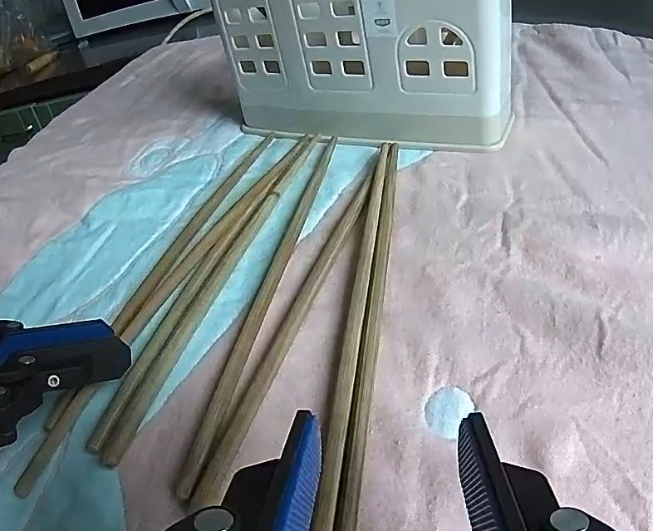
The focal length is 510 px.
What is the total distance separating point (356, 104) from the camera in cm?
30.9

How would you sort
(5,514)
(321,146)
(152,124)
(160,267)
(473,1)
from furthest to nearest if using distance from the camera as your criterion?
1. (152,124)
2. (321,146)
3. (160,267)
4. (473,1)
5. (5,514)

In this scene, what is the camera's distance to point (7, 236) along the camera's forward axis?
0.35 metres

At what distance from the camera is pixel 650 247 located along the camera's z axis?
0.685 ft

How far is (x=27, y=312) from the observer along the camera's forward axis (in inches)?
10.80

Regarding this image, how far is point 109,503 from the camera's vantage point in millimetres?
175

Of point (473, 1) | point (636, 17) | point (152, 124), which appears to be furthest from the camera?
point (636, 17)

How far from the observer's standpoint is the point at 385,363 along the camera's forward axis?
0.652ft

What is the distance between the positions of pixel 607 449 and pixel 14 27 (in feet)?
4.40

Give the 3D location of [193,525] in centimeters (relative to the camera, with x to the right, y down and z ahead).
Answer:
(-2.4, 4.3, 7.6)

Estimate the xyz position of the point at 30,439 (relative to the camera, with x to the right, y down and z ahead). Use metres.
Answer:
(-0.145, 0.079, 0.206)

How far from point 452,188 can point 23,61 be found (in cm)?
117.5

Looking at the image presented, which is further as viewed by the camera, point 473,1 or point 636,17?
point 636,17

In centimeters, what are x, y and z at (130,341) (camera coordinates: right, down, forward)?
(-9.7, 3.6, 23.7)

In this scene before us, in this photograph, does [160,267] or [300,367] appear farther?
[160,267]

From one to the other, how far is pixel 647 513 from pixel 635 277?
110mm

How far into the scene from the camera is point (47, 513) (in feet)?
0.58

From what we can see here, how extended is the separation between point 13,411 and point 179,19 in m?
0.86

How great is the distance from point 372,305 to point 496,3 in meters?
0.17

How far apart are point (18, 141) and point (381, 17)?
3.339ft

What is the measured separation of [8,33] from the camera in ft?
3.17

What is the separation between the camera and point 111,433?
19.9 cm

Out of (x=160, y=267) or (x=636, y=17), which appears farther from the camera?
(x=636, y=17)
